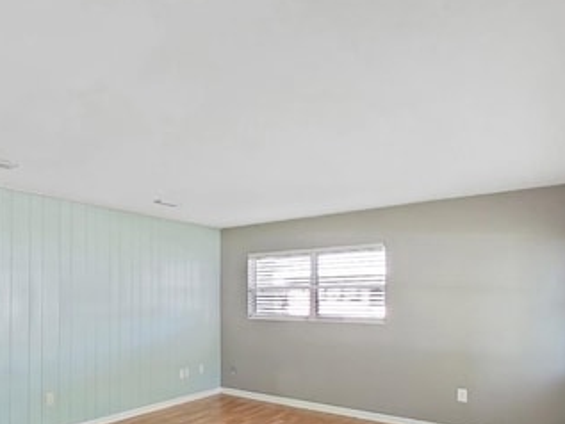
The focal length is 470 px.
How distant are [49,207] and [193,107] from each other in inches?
97.5

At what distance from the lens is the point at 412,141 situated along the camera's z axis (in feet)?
10.7

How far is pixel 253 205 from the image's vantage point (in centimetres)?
501

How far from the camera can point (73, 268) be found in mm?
4314

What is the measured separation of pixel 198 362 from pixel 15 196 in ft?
10.4

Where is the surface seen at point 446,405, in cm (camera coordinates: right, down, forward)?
(154, 192, 479)

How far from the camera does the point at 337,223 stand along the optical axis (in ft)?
18.7

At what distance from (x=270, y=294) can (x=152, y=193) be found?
7.93 ft

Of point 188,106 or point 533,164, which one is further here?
point 533,164

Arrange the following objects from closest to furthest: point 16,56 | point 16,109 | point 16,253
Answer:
1. point 16,56
2. point 16,109
3. point 16,253

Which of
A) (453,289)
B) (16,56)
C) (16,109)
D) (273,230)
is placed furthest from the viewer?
(273,230)

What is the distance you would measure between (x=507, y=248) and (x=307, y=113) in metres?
2.96

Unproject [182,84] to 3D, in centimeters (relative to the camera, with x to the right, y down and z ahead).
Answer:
(-48, -57, 220)

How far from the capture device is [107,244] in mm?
4754

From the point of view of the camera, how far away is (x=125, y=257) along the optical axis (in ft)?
16.3

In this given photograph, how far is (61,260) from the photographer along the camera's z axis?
4.21 m

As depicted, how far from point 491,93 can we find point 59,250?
3.58 metres

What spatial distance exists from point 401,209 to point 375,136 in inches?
92.7

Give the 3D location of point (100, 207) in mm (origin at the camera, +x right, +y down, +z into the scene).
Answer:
(-1919, -50, 4703)

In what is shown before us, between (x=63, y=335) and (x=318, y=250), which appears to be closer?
(x=63, y=335)

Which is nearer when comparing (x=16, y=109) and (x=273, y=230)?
(x=16, y=109)

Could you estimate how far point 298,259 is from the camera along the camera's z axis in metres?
5.91

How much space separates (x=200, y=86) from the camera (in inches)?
88.0
